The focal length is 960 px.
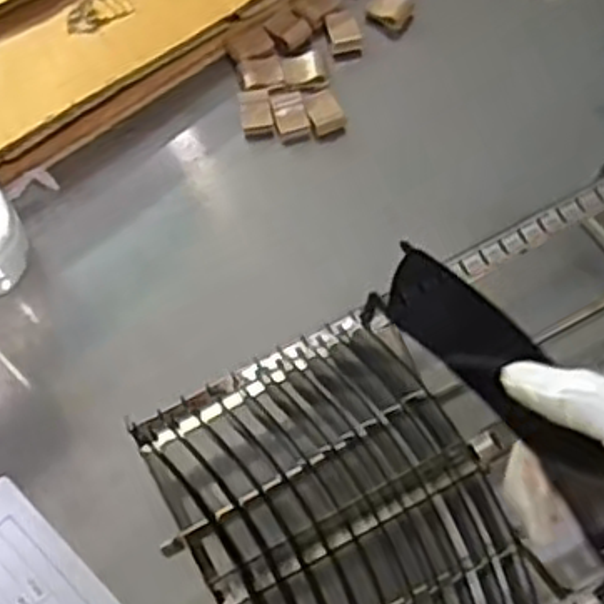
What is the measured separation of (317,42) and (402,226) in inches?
5.24

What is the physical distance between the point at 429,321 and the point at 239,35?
10.31 inches

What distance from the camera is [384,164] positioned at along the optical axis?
24.92 inches

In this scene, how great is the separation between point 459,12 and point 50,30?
0.886 feet

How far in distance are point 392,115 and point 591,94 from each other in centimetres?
15.7

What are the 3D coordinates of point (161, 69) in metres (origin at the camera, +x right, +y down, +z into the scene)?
(-0.091, -0.149, 0.618)

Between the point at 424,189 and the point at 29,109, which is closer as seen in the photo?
the point at 29,109

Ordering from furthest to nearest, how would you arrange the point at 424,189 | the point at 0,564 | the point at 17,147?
the point at 424,189, the point at 17,147, the point at 0,564

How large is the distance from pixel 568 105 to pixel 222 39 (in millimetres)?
246

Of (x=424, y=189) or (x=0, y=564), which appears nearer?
(x=0, y=564)

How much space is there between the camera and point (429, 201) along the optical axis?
0.65 m

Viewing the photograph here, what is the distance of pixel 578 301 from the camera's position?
0.61 meters

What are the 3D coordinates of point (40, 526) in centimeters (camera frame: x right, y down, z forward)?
(-14.4, 12.4, 51.9)

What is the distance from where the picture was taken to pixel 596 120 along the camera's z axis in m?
0.69

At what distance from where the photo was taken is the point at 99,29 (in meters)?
0.61

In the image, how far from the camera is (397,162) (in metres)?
0.64

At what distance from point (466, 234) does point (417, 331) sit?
19.7 cm

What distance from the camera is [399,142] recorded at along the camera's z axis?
63.7 centimetres

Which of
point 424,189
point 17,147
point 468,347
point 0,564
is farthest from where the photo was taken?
point 424,189

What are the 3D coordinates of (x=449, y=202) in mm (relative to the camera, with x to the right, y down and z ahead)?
(99, -67, 652)

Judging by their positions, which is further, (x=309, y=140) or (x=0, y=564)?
(x=309, y=140)

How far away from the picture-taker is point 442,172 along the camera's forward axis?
65.1 centimetres

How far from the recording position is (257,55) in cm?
63.2
